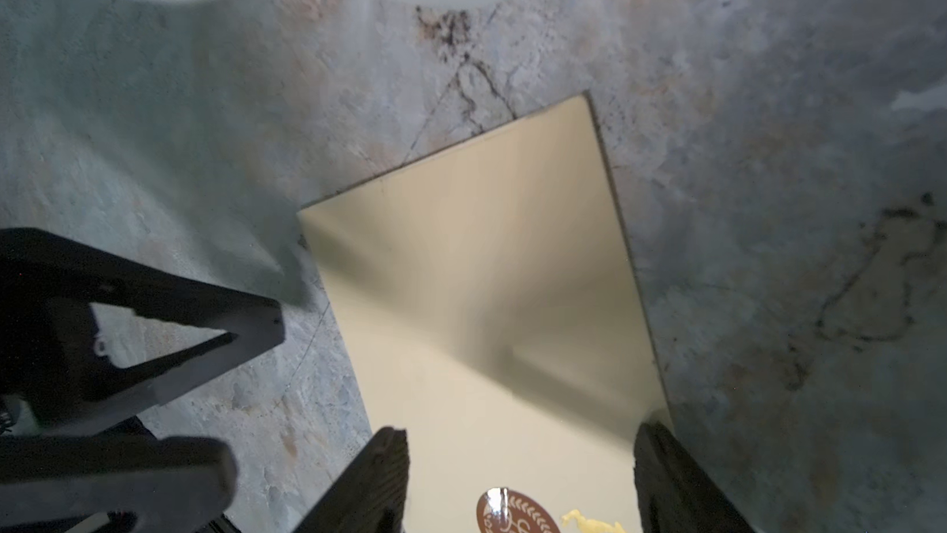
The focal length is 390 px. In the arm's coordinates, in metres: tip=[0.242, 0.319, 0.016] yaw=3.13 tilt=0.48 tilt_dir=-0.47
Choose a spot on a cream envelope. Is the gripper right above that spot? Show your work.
Cream envelope: pixel (470, 252)
Where the gripper would land: (538, 409)
Offset right in the picture ≈ -0.019 m
Offset up in the picture ≈ 0.040 m
Picture right, in the arm's axes = (cos(yaw), sin(yaw)) = (cos(3.13), sin(3.13)) = (-1.000, 0.012)
Picture up, in the arm's axes = (-sin(yaw), cos(yaw)) = (-0.012, -1.000)
Move = offset right × picture right + offset up × picture up = -0.019 × (-1.000, 0.012) + 0.040 × (-0.012, -1.000) = (0.019, -0.040) m
Target = tip + move = (0.242, 0.319) + (0.019, -0.040) = (0.261, 0.279) m
Distance to move = √(0.019² + (-0.040)²) = 0.044 m
Lined up (within 0.02 m)? 0.044 ≥ 0.02, so no
